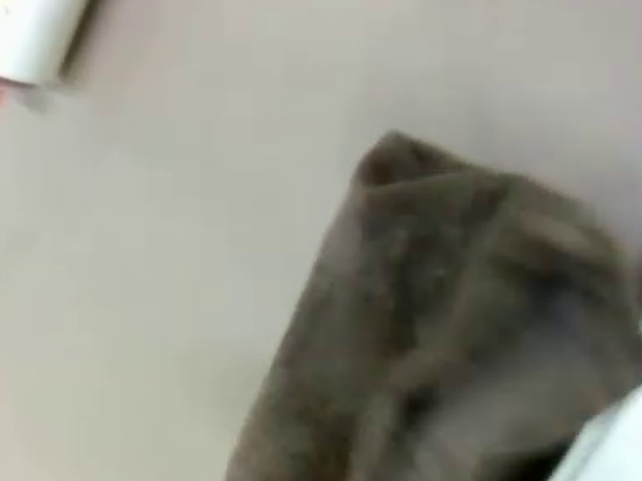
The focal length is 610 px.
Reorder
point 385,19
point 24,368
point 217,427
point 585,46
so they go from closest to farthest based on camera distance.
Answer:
point 585,46, point 385,19, point 217,427, point 24,368

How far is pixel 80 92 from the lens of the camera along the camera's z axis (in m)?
0.29

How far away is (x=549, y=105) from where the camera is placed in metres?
0.22

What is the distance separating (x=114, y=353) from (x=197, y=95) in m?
0.13

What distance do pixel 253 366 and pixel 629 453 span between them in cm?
16.1

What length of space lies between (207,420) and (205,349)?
0.03 metres

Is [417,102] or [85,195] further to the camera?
[85,195]

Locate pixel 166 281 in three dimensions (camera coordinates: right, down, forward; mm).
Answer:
(-70, 18, 276)

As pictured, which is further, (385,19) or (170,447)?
(170,447)

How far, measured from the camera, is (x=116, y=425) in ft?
0.95

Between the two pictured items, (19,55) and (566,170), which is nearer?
(566,170)

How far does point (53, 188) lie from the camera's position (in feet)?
0.98

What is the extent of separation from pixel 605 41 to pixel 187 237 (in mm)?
193

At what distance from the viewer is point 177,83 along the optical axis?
10.67 inches

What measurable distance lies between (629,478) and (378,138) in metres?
0.17

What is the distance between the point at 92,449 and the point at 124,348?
63 millimetres

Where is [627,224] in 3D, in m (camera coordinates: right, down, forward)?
(0.113, -0.009, 0.210)

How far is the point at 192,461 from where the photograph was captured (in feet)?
0.90

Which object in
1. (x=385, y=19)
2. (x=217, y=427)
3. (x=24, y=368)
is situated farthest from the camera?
(x=24, y=368)

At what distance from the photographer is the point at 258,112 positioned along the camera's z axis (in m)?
0.26

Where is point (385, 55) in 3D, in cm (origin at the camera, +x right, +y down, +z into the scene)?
(2.6, -7.4, 23.9)

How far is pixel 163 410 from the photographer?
0.28m

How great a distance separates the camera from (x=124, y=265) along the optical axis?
0.28 metres
